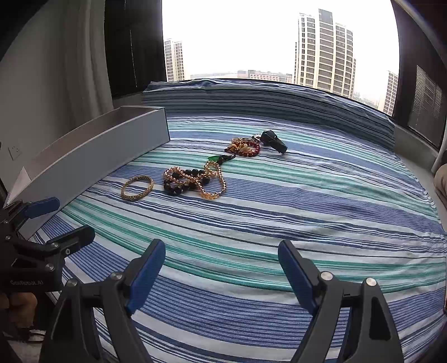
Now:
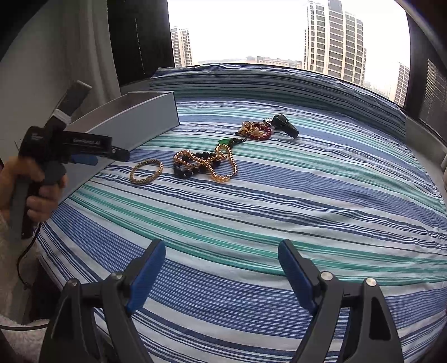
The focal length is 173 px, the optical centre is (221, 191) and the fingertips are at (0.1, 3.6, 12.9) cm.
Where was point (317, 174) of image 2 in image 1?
[305, 189]
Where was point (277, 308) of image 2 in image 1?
[266, 320]
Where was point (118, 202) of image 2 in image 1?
[109, 218]
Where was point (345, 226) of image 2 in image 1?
[333, 239]
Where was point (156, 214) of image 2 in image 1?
[147, 231]
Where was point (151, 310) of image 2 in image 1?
[144, 324]
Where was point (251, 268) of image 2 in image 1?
[240, 283]
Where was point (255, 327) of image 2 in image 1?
[246, 339]
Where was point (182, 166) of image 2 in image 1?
[172, 183]
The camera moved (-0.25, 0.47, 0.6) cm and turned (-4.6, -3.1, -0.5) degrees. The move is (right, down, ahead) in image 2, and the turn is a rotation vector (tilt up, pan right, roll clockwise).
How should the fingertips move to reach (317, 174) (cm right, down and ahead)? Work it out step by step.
In image 1: (305, 189)
Lens distortion: too large to triangulate
Estimated depth ≈ 26.0 cm
Right of the camera ≈ 16.3 cm
Down from the camera ≈ -2.8 cm
From the fingertips = (right, down, depth) − fingertips = (16.3, -2.8, 26.0) − (0.1, 3.6, 12.9) = (16.2, -6.4, 13.1) cm
Between the fingers? no
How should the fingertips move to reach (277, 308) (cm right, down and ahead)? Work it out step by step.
In image 1: (266, 320)
Lens distortion: too large to triangulate
Estimated depth ≈ 13.5 cm
Right of the camera ≈ 5.5 cm
Down from the camera ≈ 11.4 cm
From the fingertips = (right, down, depth) − fingertips = (5.5, 11.4, 13.5) − (0.1, 3.6, 12.9) = (5.4, 7.8, 0.6) cm
Between the fingers? no
